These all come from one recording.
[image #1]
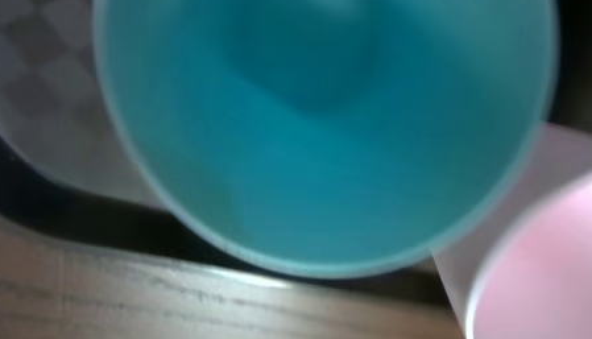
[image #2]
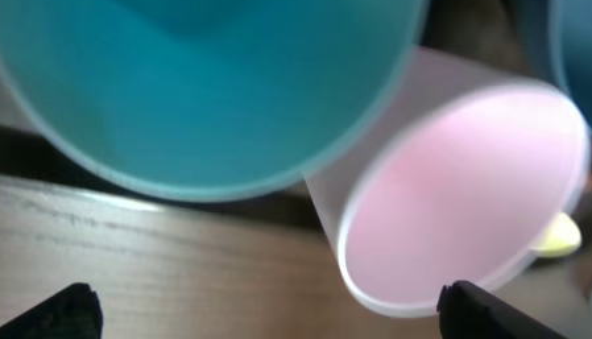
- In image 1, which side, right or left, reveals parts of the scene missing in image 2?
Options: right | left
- left
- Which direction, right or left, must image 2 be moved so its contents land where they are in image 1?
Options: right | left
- right
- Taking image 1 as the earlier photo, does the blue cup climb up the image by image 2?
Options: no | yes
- yes
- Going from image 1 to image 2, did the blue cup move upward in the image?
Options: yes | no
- yes
